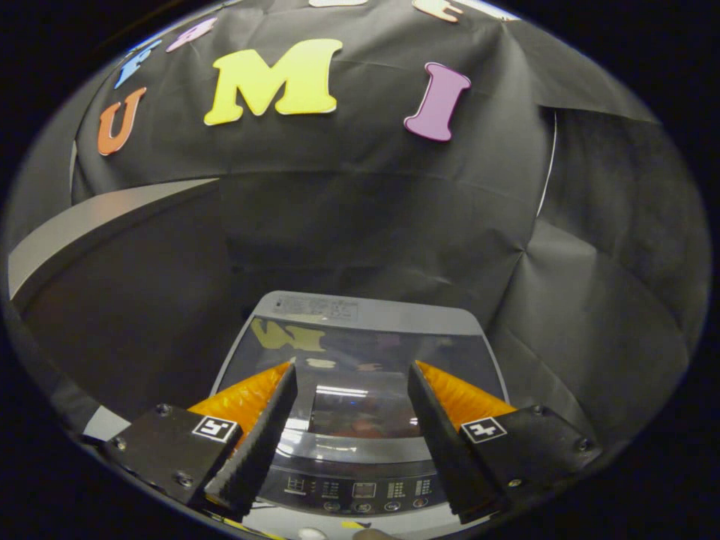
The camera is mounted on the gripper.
Operator: Need depth of the spot at 400,158 from the camera. In centimeters, please. Reply in plain English.
Robot: Roughly 58 centimeters from the viewpoint.
Operator: Looking at this photo, what's the depth of the spot at 560,232 (centimeters)? Reply in plain English.
Robot: Estimated at 47 centimeters.
Operator: Say the depth of the spot at 355,177. In centimeters, please. Reply in plain English.
Robot: About 60 centimeters.
Operator: what is distance of the spot at 288,242 to the camera
In centimeters, please. Reply in plain English.
Robot: About 71 centimeters from the camera.
